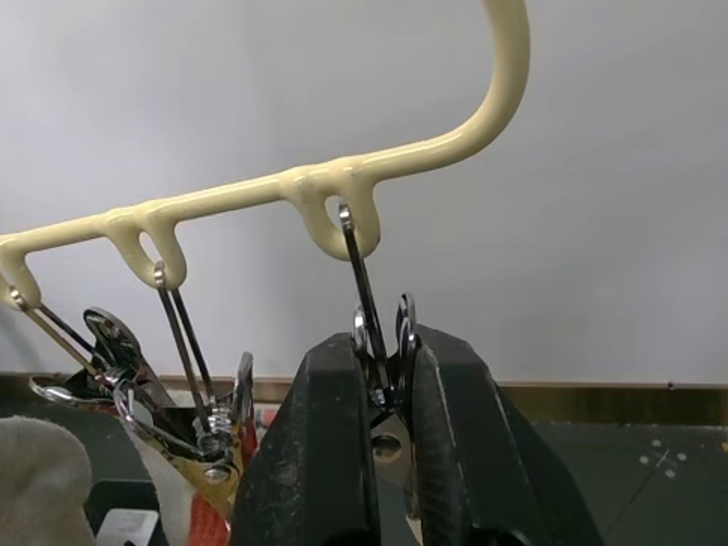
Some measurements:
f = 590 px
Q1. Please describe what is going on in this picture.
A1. A cream-coloured rack with small loops hangs in front of a pale grey wall, and metal clips dangle from the loops. Two dark gripper fingers are closed around one of the clips. At the lower left there are some fluffy pale and red items and a dark container.

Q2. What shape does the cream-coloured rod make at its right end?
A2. It bends upward in a smooth, rounded curve.

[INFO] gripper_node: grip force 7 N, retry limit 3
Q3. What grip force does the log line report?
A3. The log line reports a grip force of 7 N.

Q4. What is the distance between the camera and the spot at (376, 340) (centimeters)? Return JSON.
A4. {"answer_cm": 10.3}

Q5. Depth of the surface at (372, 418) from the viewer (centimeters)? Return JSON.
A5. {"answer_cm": 9.8}

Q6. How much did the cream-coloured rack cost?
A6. The photo can't show its price.

